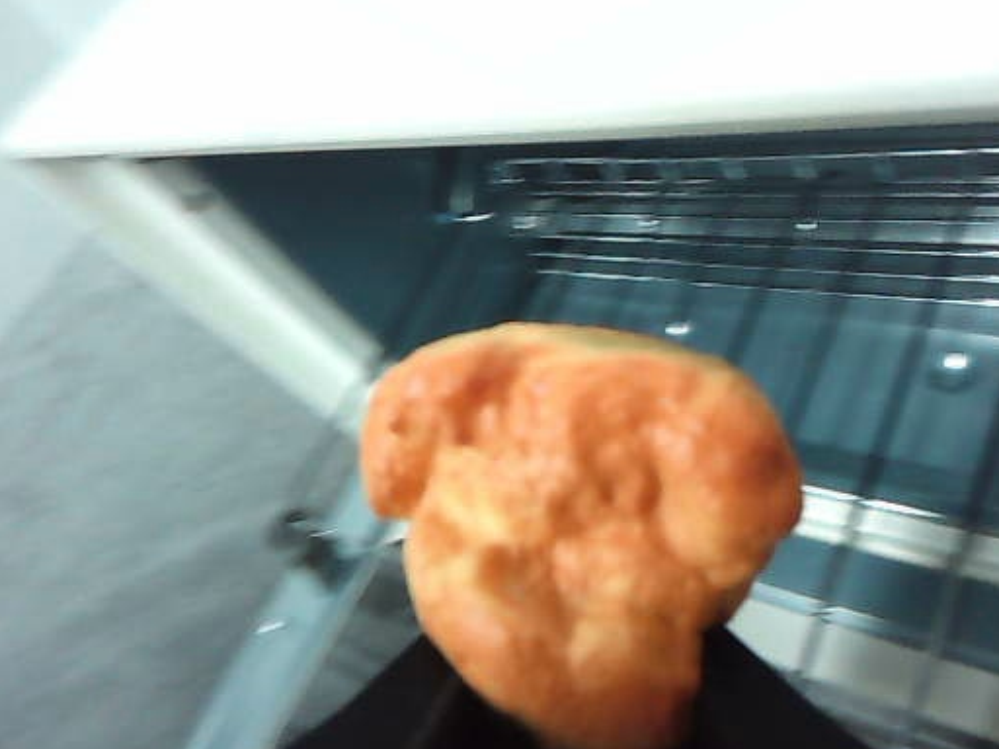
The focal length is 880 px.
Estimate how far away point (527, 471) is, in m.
0.086
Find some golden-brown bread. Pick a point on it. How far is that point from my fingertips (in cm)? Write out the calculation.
Where the fingertips would meet: pixel (579, 606), depth ≈ 12.3 cm
Golden-brown bread: pixel (592, 480), depth ≈ 8.6 cm
Forward = object depth − fingertip depth = 8.6 − 12.3 = -3.7 cm
Right of the fingertips ≈ 0.1 cm
Down from the fingertips ≈ -2.1 cm
Straight-line distance = √(forward² + right² + down²) = √((-3.7)² + 0.1² + (-2.1)²) = 4.3 cm
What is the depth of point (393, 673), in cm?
9.2
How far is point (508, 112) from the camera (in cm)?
13.0
